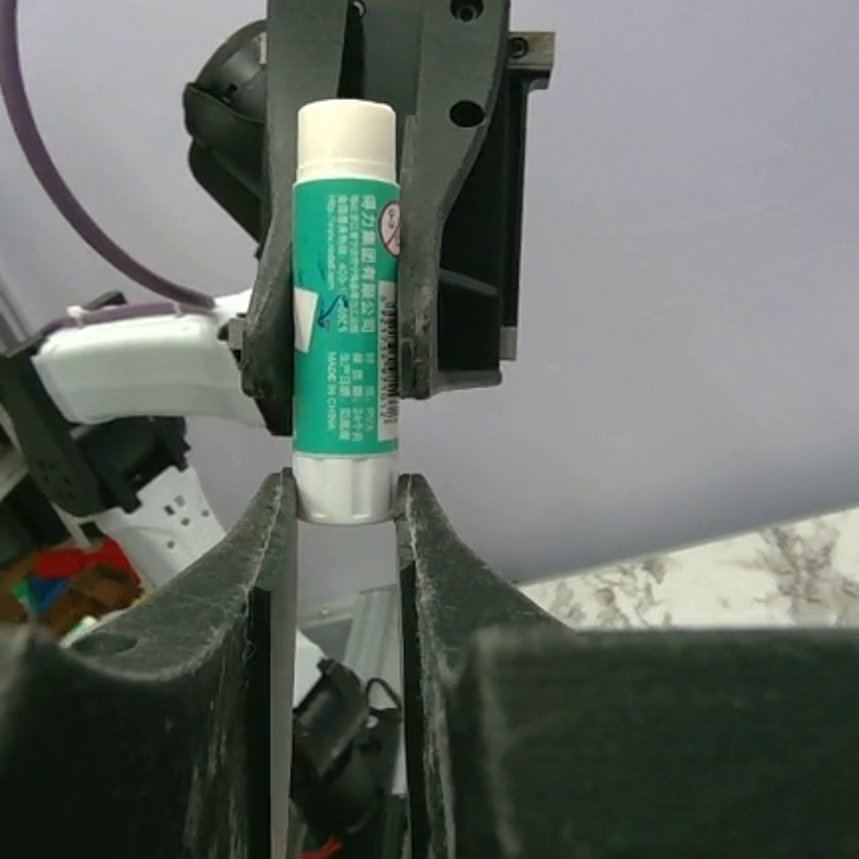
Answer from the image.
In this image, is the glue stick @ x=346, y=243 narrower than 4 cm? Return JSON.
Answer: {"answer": true}
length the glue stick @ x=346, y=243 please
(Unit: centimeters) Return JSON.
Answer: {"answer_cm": 7}
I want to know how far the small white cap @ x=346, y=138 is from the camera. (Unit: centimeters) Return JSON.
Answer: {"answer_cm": 13}
